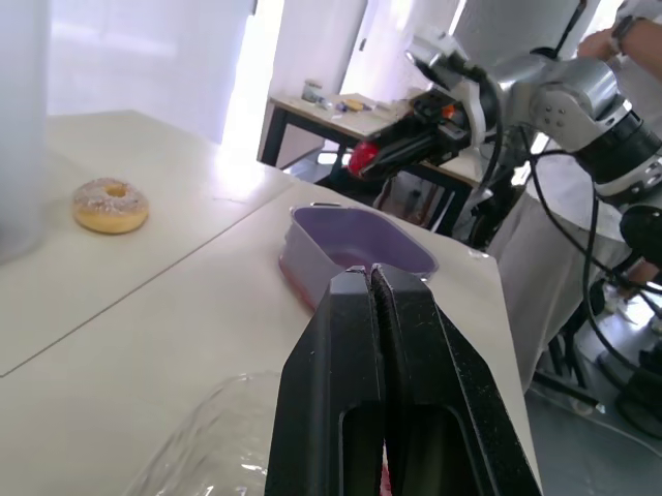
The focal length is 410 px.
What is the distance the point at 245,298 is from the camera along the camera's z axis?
0.41 m

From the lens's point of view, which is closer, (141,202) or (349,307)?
(349,307)

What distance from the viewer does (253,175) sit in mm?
720

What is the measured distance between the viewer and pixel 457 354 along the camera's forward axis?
65 millimetres

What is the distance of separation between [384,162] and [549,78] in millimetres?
161

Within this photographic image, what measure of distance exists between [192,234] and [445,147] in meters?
0.30

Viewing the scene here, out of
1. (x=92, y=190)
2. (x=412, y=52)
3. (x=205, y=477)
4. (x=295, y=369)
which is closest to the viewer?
(x=295, y=369)

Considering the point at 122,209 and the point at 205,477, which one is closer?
the point at 205,477

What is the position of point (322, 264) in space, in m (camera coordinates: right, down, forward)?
(-0.009, 0.015, 0.389)

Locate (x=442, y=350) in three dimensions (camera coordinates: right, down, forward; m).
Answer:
(0.017, 0.016, 0.064)

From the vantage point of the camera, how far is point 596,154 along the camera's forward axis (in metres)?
0.35

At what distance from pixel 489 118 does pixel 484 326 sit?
261 mm

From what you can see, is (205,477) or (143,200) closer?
(205,477)

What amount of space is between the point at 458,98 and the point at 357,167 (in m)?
0.12

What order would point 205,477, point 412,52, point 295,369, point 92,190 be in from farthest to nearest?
point 92,190, point 412,52, point 205,477, point 295,369

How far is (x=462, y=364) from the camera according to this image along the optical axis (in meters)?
0.06

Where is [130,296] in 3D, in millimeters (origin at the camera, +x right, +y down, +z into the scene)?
(-180, 43, 363)

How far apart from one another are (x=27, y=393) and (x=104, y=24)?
820 millimetres

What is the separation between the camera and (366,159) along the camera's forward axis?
1.325ft

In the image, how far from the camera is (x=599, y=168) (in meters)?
0.36

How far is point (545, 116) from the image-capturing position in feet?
1.19

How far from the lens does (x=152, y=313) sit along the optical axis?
35.3 cm

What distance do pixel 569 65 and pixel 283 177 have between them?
50.3 centimetres
